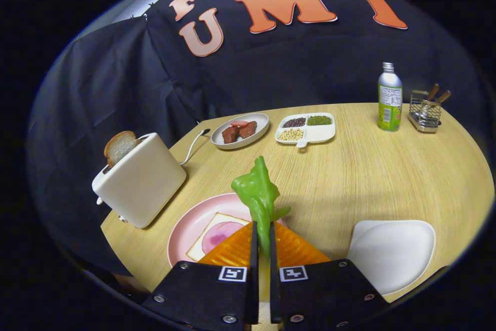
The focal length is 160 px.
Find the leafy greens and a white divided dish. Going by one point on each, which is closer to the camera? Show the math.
Leafy greens: pixel (258, 195), depth ≈ 15.5 cm
White divided dish: pixel (322, 132), depth ≈ 38.8 cm
Comparison: 15.5 < 38.8
Closer: leafy greens
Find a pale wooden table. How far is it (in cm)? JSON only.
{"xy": [365, 180], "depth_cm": 24.9}
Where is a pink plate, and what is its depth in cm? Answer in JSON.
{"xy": [190, 225], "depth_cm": 24.9}
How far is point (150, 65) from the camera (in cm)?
73.2
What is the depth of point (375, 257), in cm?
13.2
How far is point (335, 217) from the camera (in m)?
0.216
